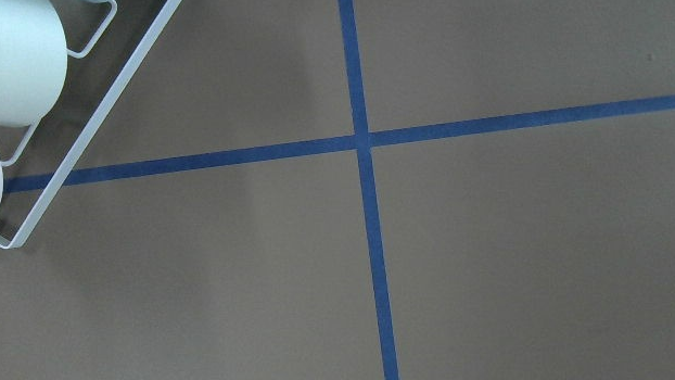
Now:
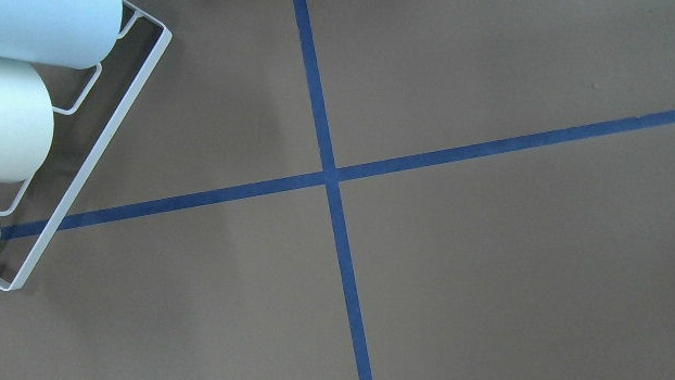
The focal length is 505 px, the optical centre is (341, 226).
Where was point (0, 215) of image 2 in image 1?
[3, 165]
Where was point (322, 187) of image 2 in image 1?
[353, 152]
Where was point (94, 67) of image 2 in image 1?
[109, 5]
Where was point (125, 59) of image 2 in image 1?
[142, 0]
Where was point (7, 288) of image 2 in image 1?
[6, 245]
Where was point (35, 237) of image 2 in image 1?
[38, 192]
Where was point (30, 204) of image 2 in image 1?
[34, 156]
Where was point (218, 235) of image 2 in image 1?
[238, 199]
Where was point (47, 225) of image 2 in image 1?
[51, 179]
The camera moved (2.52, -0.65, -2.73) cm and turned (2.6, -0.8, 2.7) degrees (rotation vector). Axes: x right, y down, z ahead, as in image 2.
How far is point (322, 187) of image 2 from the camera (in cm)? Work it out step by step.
In image 1: (353, 152)
Lens distortion: small
With the camera's turn undone = (353, 152) rotated by (-2.6, 0.8, -2.7) degrees = (357, 175)
Disparity in x = 357 - 322 = 35 px
Pixels from centre = 357 - 341 = 16 px
Depth = (focal length * move right - pixels from centre * move ahead) / disparity = (505 * 2.52 - 16 * (-2.73)) / 35 = (1272.6 - (-43.68)) / 35 = 1316.28 / 35 = 37.6 cm
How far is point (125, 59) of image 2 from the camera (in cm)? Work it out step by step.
In image 1: (142, 0)
Lens distortion: small
With the camera's turn undone = (142, 0) rotated by (-2.6, 0.8, -2.7) degrees = (144, 37)
Disparity in y = 37 - 59 = -22 px
Pixels from centre = 37 - 226 = -189 px
Depth = (focal length * move down - pixels from centre * move ahead) / disparity = (505 * (-0.65) - (-189) * (-2.73)) / (-22) = (-328.25 - 515.97) / (-22) = -844.22 / (-22) = 38.4 cm
